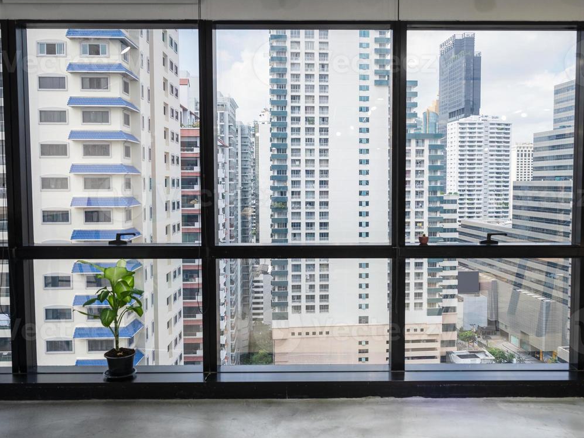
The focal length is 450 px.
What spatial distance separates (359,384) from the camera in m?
3.09

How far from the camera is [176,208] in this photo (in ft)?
10.9

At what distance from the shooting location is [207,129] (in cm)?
319

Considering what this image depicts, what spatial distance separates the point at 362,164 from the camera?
3.19 metres

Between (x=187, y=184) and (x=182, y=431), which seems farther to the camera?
(x=187, y=184)

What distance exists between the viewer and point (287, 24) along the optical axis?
3139mm

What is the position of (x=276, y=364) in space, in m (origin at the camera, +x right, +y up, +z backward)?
(-0.11, -1.09, -3.37)

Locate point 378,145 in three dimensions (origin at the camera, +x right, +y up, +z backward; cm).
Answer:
(63, 53, -317)

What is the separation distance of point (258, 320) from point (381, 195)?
1.30 metres

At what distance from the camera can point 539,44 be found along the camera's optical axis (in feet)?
10.2

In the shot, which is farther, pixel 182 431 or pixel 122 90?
pixel 122 90

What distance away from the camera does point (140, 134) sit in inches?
130

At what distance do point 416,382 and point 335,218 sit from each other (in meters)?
1.28

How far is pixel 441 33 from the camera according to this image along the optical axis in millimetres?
3108

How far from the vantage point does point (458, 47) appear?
3.11 m

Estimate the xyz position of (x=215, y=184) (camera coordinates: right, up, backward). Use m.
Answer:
(-0.54, 0.25, -3.25)

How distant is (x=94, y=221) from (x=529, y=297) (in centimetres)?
326

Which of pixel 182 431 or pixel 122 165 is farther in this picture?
pixel 122 165

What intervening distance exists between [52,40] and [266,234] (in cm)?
208

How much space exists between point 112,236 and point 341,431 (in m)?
2.10

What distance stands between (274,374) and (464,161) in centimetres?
207
